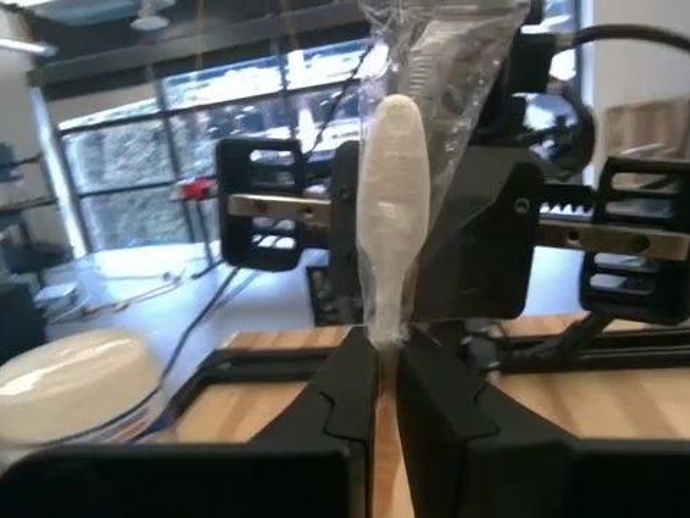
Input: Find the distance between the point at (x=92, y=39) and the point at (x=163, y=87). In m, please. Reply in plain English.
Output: Looks like 0.84 metres.
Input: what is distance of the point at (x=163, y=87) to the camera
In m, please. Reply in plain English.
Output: The point at (x=163, y=87) sits about 4.69 metres away.
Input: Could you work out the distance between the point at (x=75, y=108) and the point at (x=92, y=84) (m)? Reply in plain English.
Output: 0.34 metres
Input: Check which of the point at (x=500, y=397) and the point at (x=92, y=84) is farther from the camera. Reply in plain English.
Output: The point at (x=92, y=84) is further.
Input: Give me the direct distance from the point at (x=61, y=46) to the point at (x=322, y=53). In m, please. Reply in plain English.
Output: Somewhere around 2.73 metres.
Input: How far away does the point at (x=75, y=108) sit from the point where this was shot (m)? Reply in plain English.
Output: That's 4.91 metres.
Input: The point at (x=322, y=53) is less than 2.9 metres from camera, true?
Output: no
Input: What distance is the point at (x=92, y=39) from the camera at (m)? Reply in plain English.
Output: Somewhere near 4.64 metres.
